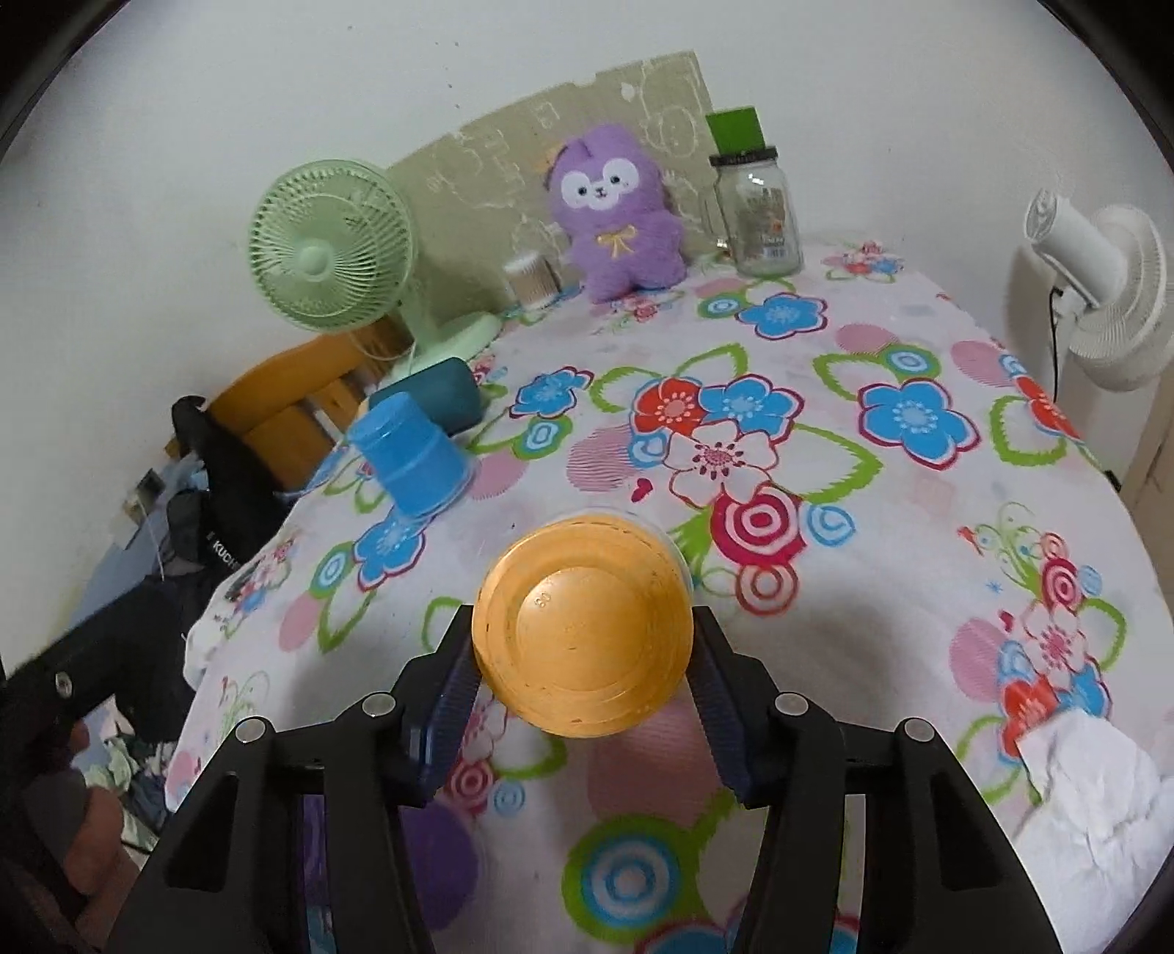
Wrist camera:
Operator: How long would a straight line from the orange plastic cup @ (585,610) to the green desk fan @ (332,236) be? [cm]
Robot: 47.9
Operator: teleop here, will the orange plastic cup fit between the pads at 4 cm open? Reply YES or NO.
Robot: NO
Operator: distance from camera to the green desk fan? [cm]
Robot: 36.0
